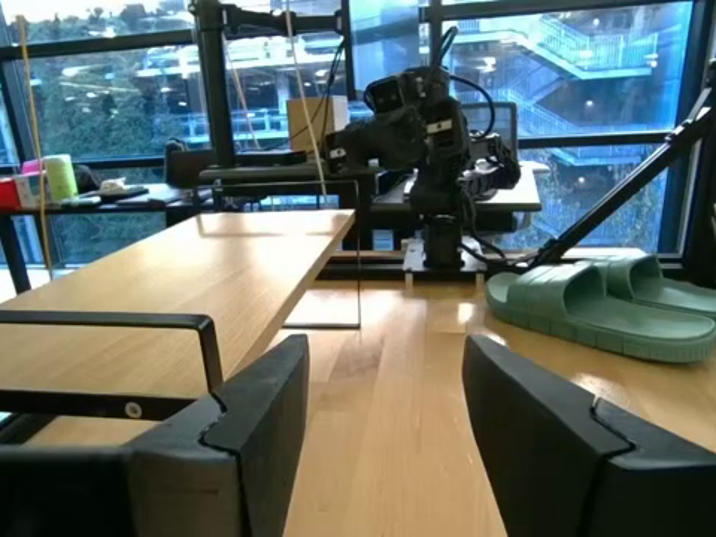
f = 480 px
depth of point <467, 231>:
0.784 m
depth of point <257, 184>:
1.111 m
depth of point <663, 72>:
2.511 m
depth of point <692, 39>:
2.454 m
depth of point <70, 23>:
2.924 m
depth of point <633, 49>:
2.504 m
